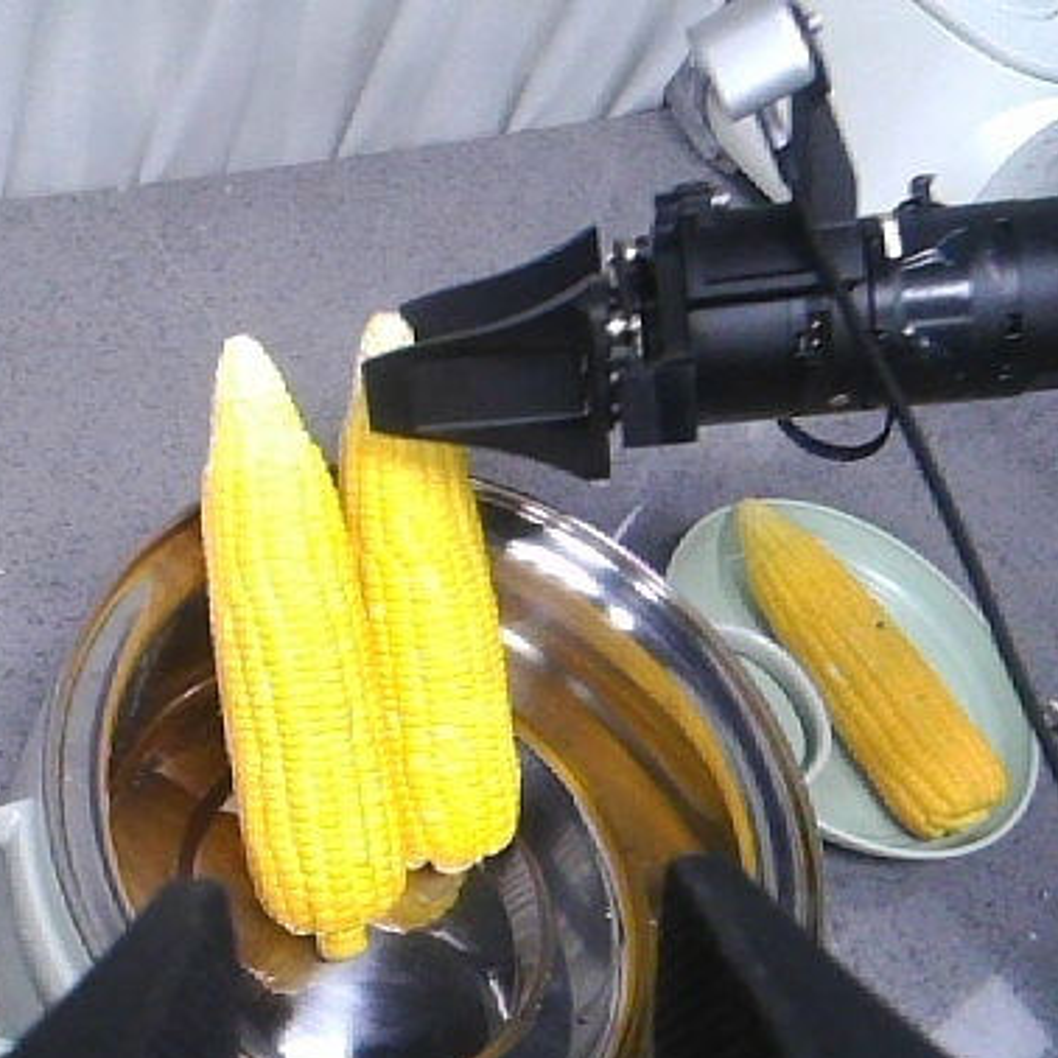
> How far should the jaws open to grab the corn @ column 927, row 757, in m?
0.048 m
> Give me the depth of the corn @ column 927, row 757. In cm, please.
61.2 cm
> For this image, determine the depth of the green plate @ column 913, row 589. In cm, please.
71.9 cm
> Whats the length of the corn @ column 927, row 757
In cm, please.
18.3 cm
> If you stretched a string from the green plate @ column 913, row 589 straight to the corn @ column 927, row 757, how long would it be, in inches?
5.3 in
